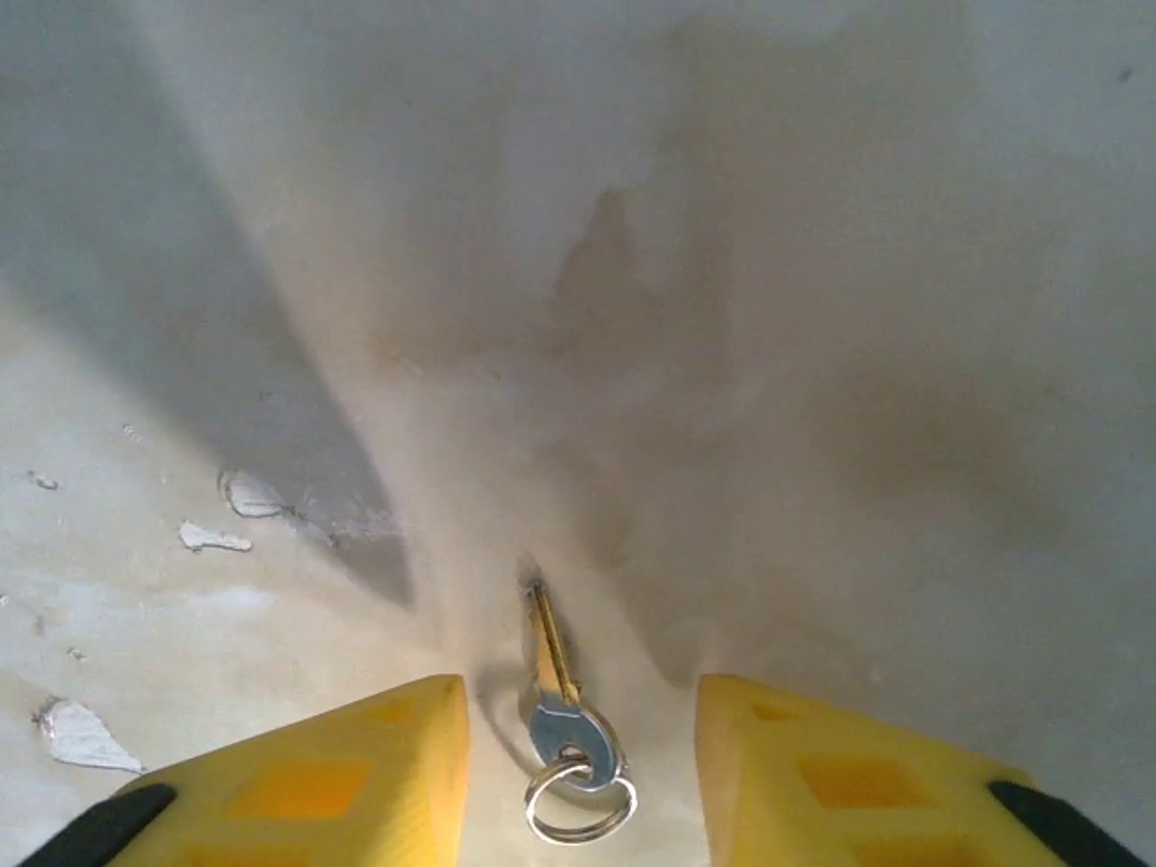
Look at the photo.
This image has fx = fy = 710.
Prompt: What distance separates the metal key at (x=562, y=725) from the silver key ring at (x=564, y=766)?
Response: 6 mm.

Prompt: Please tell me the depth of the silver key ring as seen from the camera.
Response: 96 mm.

